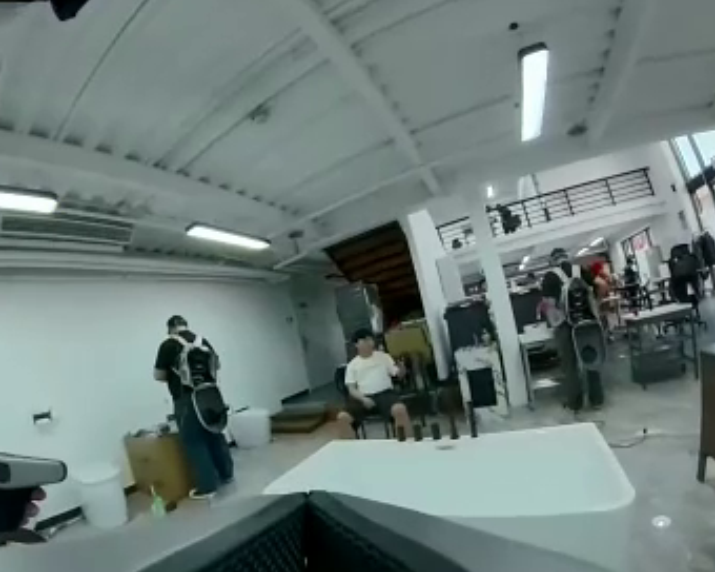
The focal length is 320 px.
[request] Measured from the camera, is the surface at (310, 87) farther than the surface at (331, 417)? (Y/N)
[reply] N.
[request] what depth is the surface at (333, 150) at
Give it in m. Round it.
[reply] 2.8 m.
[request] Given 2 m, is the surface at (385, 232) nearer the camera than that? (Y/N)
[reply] N.
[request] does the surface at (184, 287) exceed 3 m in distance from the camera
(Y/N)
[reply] Y.
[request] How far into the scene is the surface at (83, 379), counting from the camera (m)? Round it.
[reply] 2.5 m.
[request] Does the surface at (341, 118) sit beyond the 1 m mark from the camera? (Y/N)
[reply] Y.
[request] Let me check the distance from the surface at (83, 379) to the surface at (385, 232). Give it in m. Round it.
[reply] 4.4 m.
